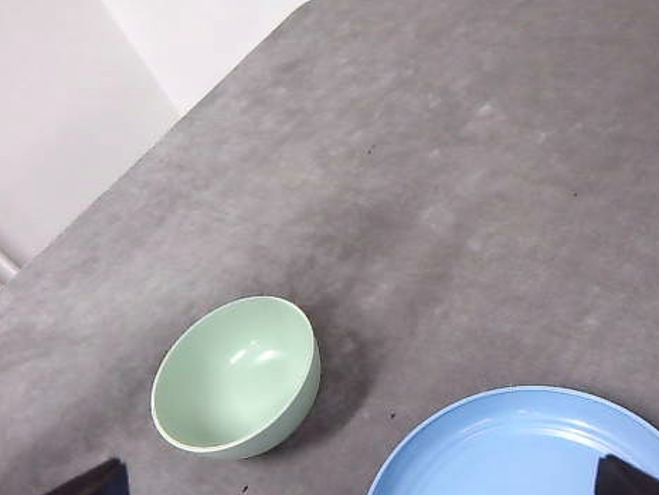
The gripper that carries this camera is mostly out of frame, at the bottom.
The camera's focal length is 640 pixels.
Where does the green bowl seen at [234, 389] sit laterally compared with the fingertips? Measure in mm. 108 mm to the left
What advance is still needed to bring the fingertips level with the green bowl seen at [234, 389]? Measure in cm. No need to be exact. 38 cm
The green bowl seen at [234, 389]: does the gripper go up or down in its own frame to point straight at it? down
